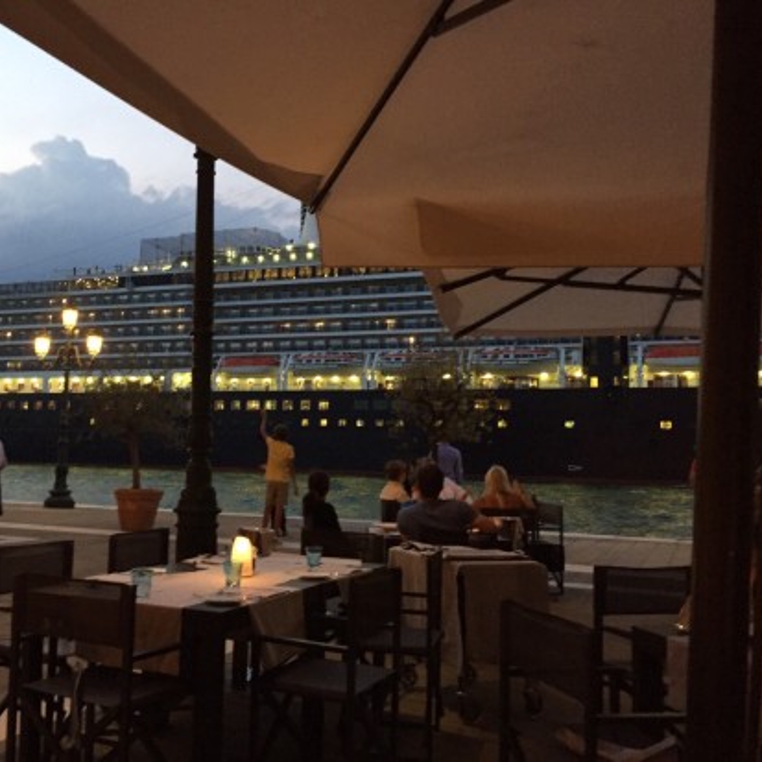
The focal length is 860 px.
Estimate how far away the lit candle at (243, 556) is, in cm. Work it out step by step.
Edges: (242, 535), (242, 576)
Actual size ≈ 18.0 cm
Apparent size = 576 - 535 = 41 px
Depth = focal length × actual size / apparent size = 860 × 18.0 / 41 = 377.6 cm
